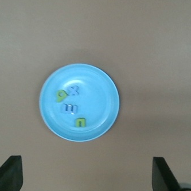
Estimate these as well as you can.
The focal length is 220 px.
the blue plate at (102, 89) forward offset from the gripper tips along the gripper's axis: 0.42 m
